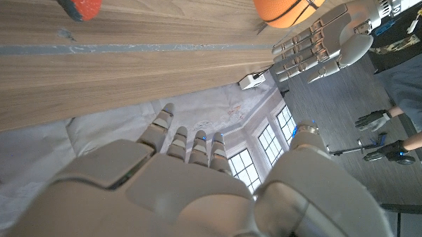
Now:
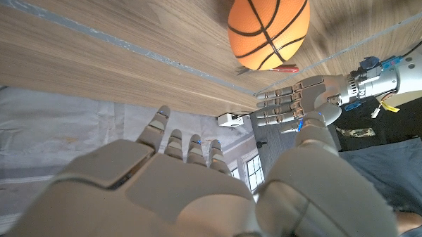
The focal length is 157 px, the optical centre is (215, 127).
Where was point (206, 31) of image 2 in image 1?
[224, 4]
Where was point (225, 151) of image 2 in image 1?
[254, 113]
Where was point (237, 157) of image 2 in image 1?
[267, 113]
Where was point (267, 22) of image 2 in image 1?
out of view
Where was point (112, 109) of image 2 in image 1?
[151, 107]
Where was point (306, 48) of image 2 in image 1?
out of view
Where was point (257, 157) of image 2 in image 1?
[285, 108]
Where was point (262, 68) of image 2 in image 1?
[294, 23]
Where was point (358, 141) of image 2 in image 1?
[398, 55]
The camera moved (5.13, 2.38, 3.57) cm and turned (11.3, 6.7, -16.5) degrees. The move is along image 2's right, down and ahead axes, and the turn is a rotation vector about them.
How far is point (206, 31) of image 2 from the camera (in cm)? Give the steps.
Match in image 1: (224, 4)
Lens distortion: small, but non-square pixels can throw off triangulation
Depth ≈ 30.0 cm
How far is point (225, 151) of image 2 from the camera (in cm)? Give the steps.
Match in image 1: (254, 113)
Lens distortion: small
With the camera's turn undone = (254, 113) rotated by (-11.3, -6.7, 16.5) degrees = (233, 153)
Parallax in x = 233 − 225 = 8 px, too small to triangulate
Depth ≈ 83.4 cm
